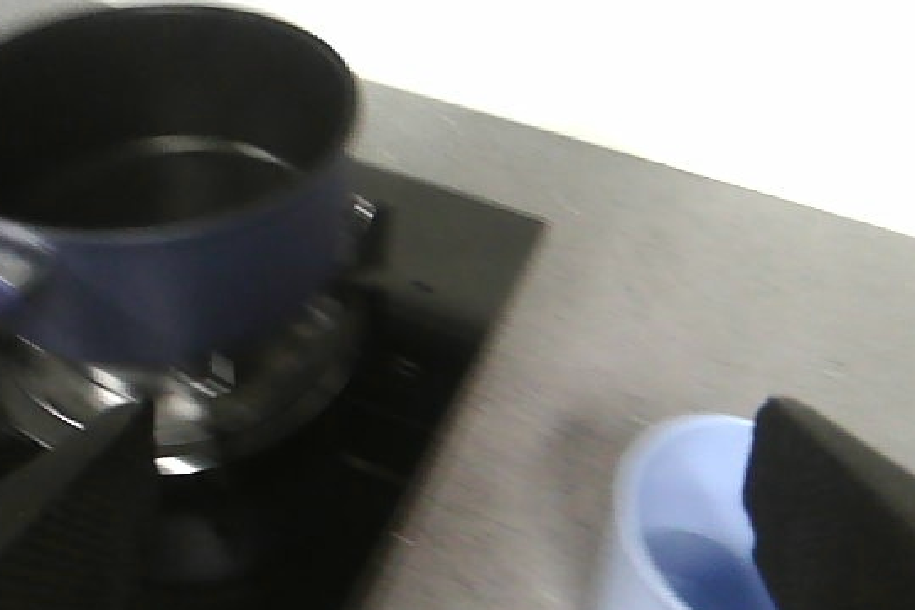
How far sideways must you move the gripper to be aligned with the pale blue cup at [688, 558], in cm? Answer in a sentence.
Seen from the wrist camera, the pale blue cup at [688, 558] is offset from the fingertips by 8.8 cm to the right.
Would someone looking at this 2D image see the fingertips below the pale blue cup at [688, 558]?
No.
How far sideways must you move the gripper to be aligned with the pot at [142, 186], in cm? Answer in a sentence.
Seen from the wrist camera, the pot at [142, 186] is offset from the fingertips by 15.3 cm to the left.
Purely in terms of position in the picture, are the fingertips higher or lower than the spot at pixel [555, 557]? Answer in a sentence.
In the picture, the fingertips appear higher than the spot at pixel [555, 557].
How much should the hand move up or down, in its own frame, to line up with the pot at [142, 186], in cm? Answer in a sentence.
For the arm to point straight at the pot at [142, 186], its up/down shift in gripper coordinates is 4.8 cm down.
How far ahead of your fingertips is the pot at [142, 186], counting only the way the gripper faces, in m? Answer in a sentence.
Ignoring sideways offset, the pot at [142, 186] is ahead of the fingertips along the approach axis by 0.287 m.
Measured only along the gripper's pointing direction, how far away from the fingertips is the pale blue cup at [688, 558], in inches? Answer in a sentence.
The axial distance from the jaws to the pale blue cup at [688, 558] is 6.3 in.
